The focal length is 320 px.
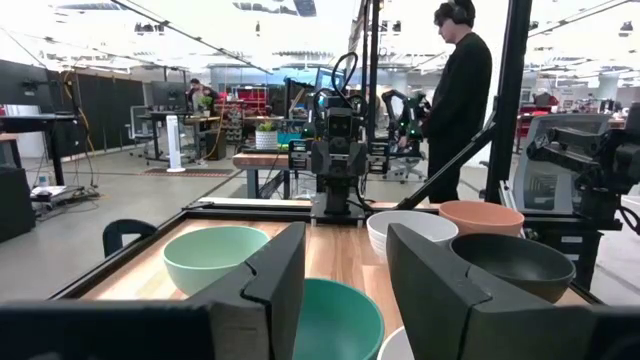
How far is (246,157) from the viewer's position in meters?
1.824

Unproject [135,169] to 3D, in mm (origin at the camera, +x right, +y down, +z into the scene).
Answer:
(-3165, -227, 5455)

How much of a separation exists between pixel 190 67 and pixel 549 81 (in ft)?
18.307

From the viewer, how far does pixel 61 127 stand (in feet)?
14.203

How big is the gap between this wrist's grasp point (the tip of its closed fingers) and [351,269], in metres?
0.462

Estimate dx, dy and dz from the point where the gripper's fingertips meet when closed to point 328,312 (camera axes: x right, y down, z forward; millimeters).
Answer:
(-3, 129, 258)

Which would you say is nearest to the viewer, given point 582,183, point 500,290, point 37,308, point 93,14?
point 37,308

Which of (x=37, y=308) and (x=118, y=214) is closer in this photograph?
(x=37, y=308)

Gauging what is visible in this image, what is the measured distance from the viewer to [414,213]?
615mm

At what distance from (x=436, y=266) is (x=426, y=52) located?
5383 mm

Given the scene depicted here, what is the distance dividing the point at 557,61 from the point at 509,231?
5.432 meters

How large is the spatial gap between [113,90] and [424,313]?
626.7cm

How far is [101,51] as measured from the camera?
5.145 m

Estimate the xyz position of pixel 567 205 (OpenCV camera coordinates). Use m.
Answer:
(0.622, 0.057, 0.812)

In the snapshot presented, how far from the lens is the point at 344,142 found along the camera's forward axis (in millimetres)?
600

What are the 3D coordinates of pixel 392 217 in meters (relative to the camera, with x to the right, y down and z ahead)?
(0.133, 0.065, 0.611)

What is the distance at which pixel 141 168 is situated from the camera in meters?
5.536

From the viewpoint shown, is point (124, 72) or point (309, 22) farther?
point (124, 72)

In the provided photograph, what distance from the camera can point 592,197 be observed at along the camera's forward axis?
2.466ft

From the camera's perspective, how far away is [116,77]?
5.152 metres

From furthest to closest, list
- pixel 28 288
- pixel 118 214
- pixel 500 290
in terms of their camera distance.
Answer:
pixel 118 214
pixel 28 288
pixel 500 290

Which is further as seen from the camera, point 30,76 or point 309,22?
point 309,22

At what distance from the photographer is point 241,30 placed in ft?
16.543

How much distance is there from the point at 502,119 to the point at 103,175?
5873 millimetres

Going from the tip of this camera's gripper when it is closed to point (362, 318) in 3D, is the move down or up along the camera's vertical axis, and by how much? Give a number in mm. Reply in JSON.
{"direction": "down", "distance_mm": 123}

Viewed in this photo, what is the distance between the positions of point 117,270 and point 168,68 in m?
5.587

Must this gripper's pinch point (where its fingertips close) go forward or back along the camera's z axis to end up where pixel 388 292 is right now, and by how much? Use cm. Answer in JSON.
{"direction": "forward", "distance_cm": 37.3}
